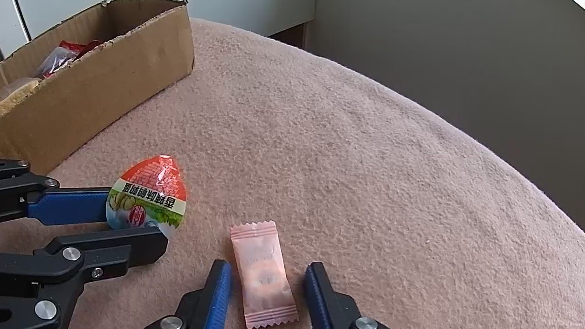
Prompt: Please report the distance between the lens and the small pink candy wrapper.
[a] 11.6 cm
[b] 43.0 cm
[c] 22.4 cm
[d] 82.8 cm
Response: [a] 11.6 cm

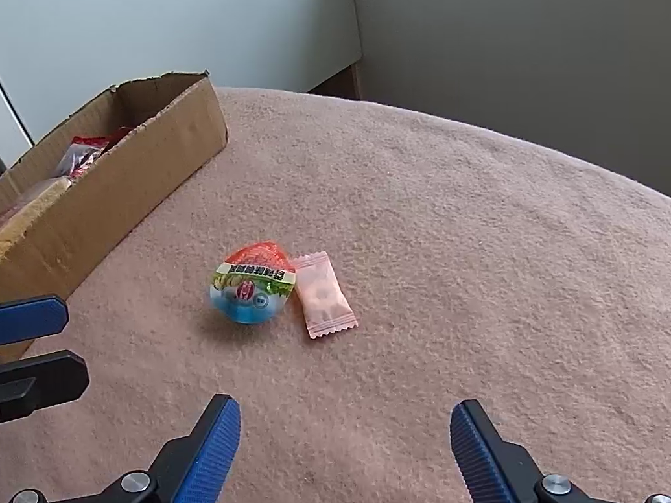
Prompt: Please report the distance between the lens and the cardboard box.
[a] 23.9 cm
[b] 45.1 cm
Response: [a] 23.9 cm

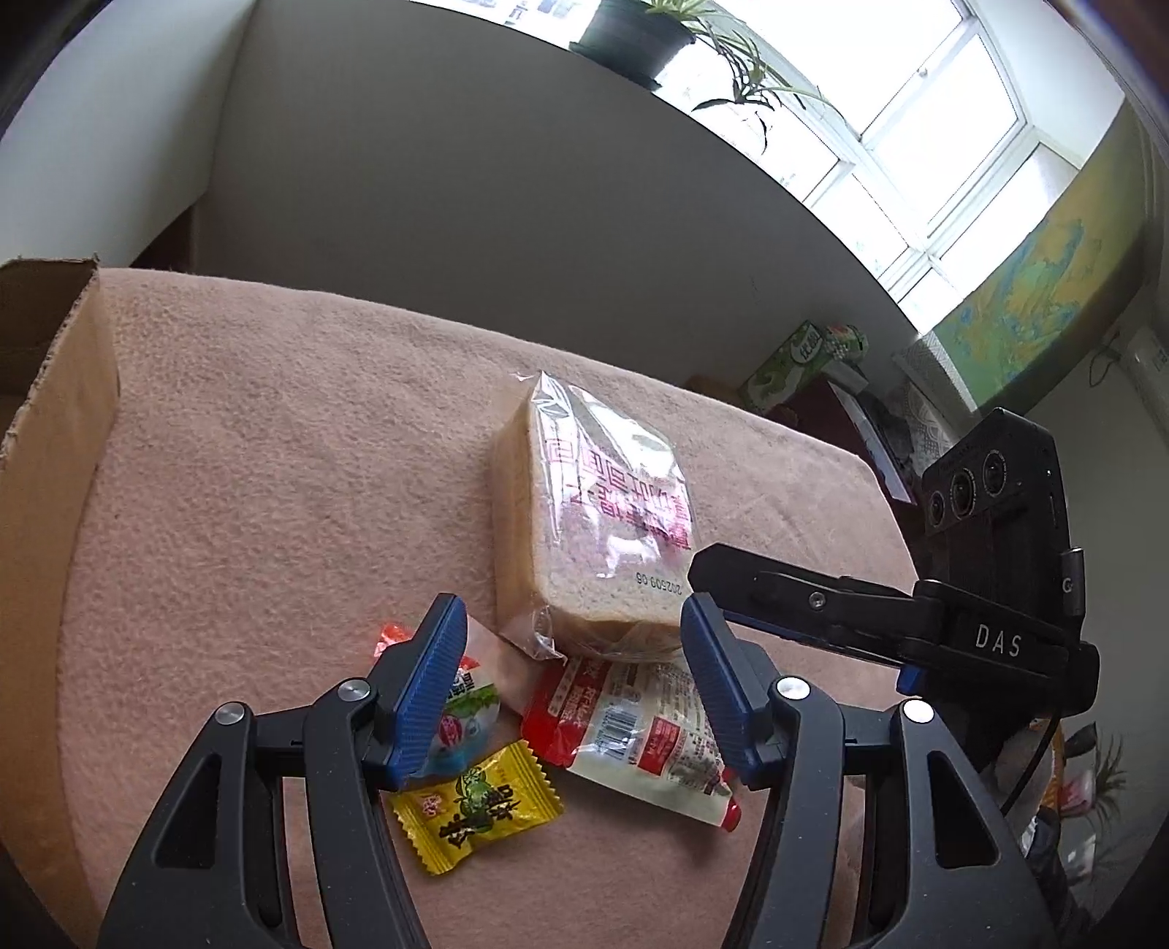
Prompt: Please report the distance between the lens and the yellow sachet.
[a] 10.8 cm
[b] 7.0 cm
Response: [a] 10.8 cm

